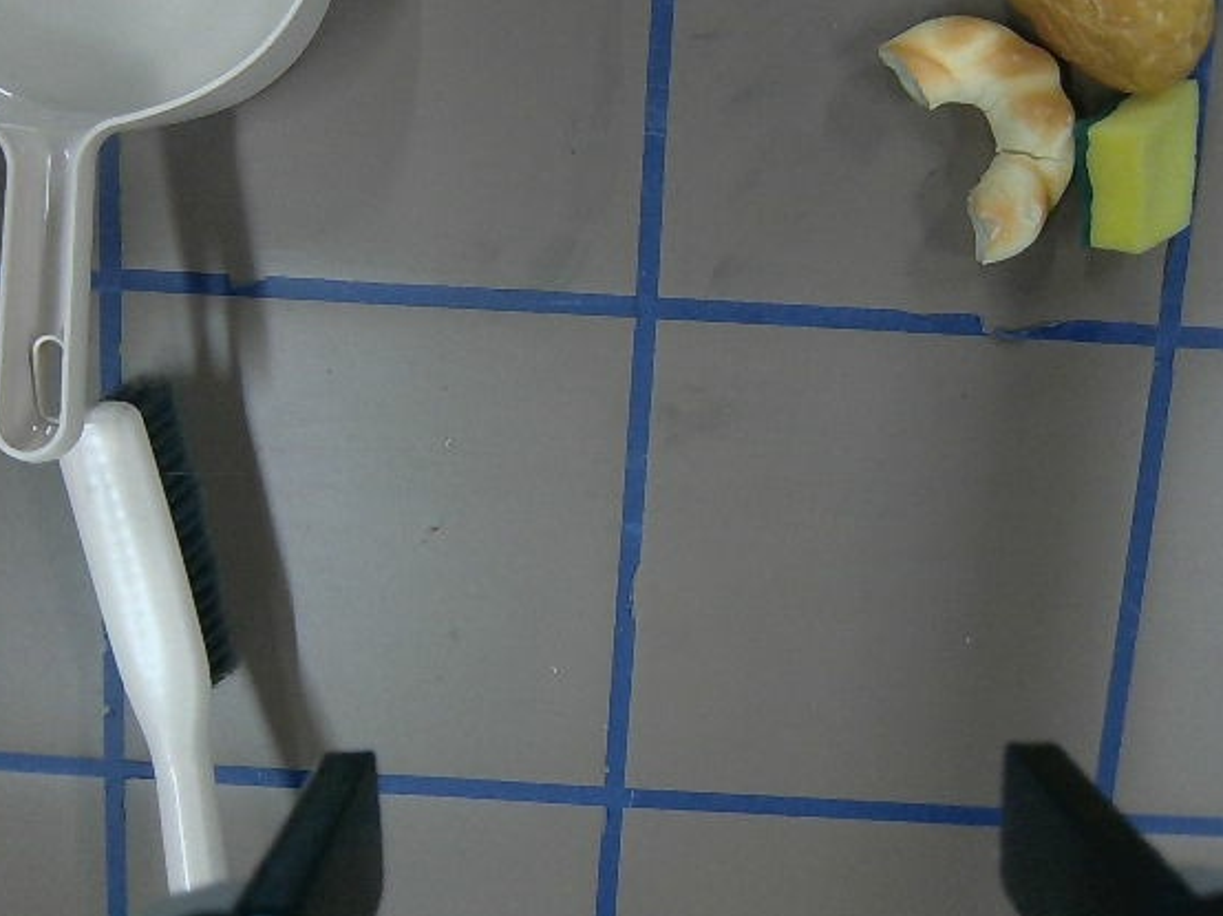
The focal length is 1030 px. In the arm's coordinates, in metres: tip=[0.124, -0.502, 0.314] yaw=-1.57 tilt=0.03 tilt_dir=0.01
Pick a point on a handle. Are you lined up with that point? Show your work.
Handle: pixel (49, 201)
Spot straight below the gripper: (643, 478)
Gap right in the picture: about -0.228 m
Gap up in the picture: about 0.122 m
Picture right, in the arm's axes = (cos(yaw), sin(yaw)) = (cos(-1.57), sin(-1.57)) = (0.001, -1.000)
Picture up, in the arm's axes = (-sin(yaw), cos(yaw)) = (1.000, 0.001)
Move = gap right * picture right + gap up * picture up = -0.228 * (0.001, -1.000) + 0.122 * (1.000, 0.001) = (0.122, 0.228) m
New position = tip + move = (0.124, -0.502) + (0.122, 0.228) = (0.246, -0.274) m
Length of the move = sqrt(0.122^2 + 0.228^2) = 0.259 m
Lined up (within 0.02 m)? 0.259 >= 0.02, so no
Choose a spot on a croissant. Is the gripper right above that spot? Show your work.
Croissant: pixel (952, 58)
Spot straight below the gripper: (643, 478)
Gap right in the picture: about 0.129 m
Gap up in the picture: about 0.178 m
Picture right, in the arm's axes = (cos(yaw), sin(yaw)) = (cos(-1.57), sin(-1.57)) = (0.001, -1.000)
Picture up, in the arm's axes = (-sin(yaw), cos(yaw)) = (1.000, 0.001)
Move = gap right * picture right + gap up * picture up = 0.129 * (0.001, -1.000) + 0.178 * (1.000, 0.001) = (0.178, -0.129) m
New position = tip + move = (0.124, -0.502) + (0.178, -0.129) = (0.302, -0.631) m
Length of the move = sqrt(0.178^2 + (-0.129)^2) = 0.220 m
Lined up (within 0.02 m)? 0.220 >= 0.02, so no
